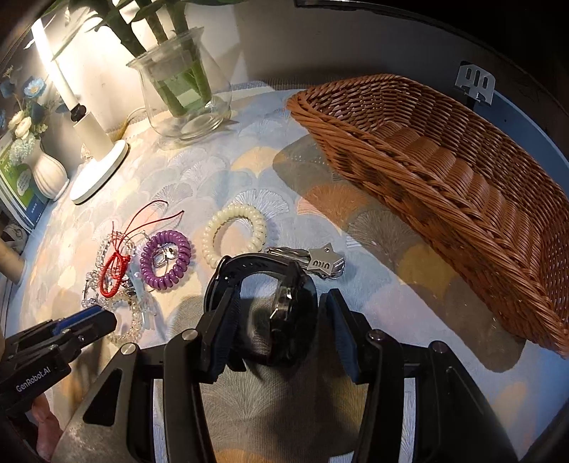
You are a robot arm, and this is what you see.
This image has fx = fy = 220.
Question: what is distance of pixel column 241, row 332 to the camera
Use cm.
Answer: 12.8 centimetres.

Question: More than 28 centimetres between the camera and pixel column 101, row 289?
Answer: No.

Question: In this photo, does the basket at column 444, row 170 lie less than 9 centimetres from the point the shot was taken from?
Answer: No.

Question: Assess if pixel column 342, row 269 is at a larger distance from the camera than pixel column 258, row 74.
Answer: No.

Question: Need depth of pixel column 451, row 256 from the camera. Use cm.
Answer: 11.9 centimetres.

